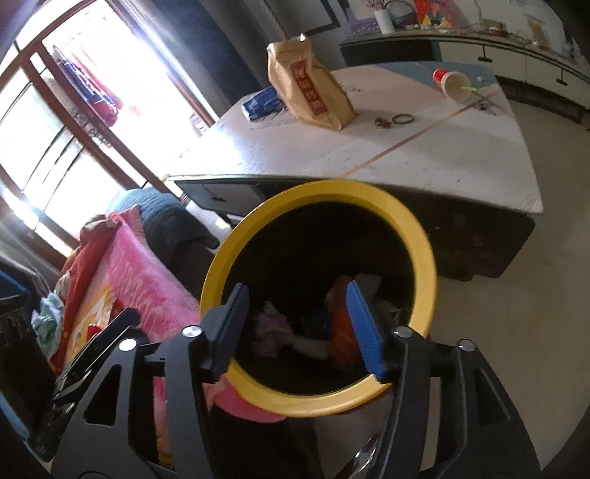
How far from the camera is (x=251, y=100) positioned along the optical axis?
2.623 feet

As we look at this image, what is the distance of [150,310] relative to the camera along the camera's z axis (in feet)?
0.762

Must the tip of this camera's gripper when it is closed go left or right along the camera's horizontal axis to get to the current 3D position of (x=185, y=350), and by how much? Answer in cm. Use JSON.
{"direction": "left", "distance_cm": 3.8}

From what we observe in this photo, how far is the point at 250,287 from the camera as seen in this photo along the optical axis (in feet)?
1.050

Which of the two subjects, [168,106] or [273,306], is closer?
[273,306]

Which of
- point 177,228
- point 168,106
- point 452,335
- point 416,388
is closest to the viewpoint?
point 416,388

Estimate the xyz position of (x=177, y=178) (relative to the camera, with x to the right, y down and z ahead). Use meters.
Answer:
(-0.508, -0.245, 0.876)

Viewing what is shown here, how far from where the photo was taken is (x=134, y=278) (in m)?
0.295

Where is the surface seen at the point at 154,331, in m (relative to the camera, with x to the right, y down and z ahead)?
(-0.162, 0.112, 0.209)

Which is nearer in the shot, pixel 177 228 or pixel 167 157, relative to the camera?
pixel 177 228

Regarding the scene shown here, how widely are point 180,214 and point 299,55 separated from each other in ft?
2.058

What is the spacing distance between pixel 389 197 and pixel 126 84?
2.605 metres

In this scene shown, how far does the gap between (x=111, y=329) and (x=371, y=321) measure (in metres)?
0.205

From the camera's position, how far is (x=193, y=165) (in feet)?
2.778

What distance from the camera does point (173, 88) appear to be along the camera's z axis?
146.2 centimetres

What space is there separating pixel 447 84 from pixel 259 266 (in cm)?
57.9

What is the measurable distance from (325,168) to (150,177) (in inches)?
63.69

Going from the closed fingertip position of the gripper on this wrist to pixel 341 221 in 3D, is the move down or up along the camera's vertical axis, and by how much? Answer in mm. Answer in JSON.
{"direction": "up", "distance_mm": 54}

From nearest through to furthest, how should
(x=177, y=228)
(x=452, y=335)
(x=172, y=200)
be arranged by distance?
(x=452, y=335), (x=177, y=228), (x=172, y=200)

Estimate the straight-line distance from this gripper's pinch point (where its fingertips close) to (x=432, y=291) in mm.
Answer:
114

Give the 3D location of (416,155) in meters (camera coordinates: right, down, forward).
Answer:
(0.220, -0.144, 0.354)

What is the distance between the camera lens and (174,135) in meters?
2.339

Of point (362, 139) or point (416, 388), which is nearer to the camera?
point (416, 388)

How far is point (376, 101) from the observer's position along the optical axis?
20.16 inches

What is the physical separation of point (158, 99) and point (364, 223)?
268.2cm

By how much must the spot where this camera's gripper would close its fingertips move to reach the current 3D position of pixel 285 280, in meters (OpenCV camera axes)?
(-0.016, 0.040, 0.244)

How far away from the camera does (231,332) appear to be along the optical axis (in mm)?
87
